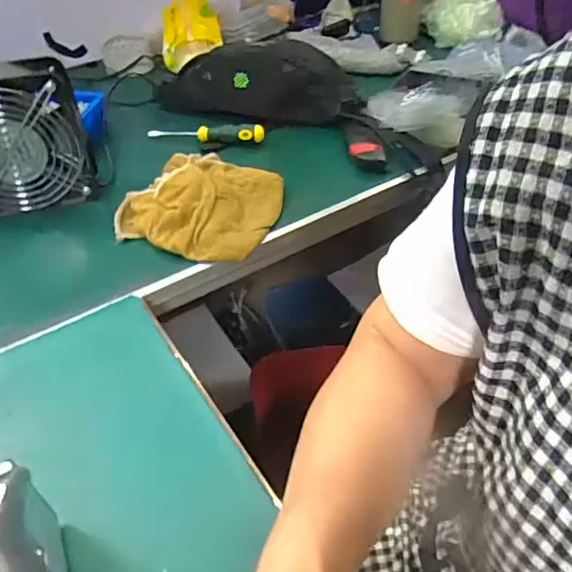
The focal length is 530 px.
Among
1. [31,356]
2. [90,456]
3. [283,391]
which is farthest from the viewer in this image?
[283,391]

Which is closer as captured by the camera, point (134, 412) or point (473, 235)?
point (473, 235)

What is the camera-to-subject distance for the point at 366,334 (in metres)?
0.347

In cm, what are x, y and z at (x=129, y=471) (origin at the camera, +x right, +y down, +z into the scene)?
(-10.9, 13.0, 36.8)

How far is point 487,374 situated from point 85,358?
1.040 ft

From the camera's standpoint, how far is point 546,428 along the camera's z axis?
0.248 m

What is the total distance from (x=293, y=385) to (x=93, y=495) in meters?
0.736

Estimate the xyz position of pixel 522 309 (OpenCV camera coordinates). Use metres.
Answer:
(0.114, 0.011, 0.253)

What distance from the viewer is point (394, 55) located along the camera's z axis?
859mm

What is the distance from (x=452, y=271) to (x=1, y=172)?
502 mm

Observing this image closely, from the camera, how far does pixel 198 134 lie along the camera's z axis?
2.339ft

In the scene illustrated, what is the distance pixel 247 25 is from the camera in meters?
0.957

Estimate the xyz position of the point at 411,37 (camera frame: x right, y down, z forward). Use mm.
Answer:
(225, -446, 942)

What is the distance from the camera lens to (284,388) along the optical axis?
1.072 metres

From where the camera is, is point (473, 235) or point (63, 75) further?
point (63, 75)

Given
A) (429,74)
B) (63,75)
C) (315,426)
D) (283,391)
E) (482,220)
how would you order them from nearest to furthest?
(482,220) < (315,426) < (63,75) < (429,74) < (283,391)

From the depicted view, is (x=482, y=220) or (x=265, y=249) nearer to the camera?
(x=482, y=220)

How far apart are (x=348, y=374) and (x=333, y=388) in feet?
0.044

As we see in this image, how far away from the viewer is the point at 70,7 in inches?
54.52

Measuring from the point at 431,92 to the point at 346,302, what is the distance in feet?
2.485

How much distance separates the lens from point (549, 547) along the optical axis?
25.8 cm

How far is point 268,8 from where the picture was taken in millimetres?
1007

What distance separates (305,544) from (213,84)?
65.1cm
